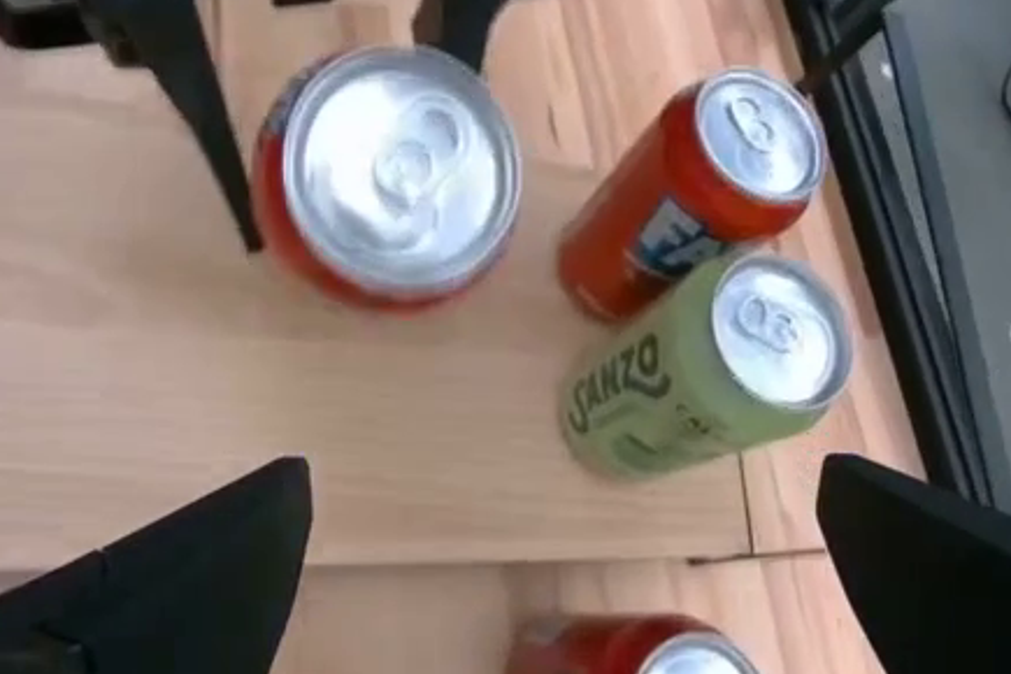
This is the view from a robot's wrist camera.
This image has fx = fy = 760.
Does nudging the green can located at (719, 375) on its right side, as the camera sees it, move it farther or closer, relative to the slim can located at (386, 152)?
closer
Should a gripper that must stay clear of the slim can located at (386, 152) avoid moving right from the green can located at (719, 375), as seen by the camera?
no
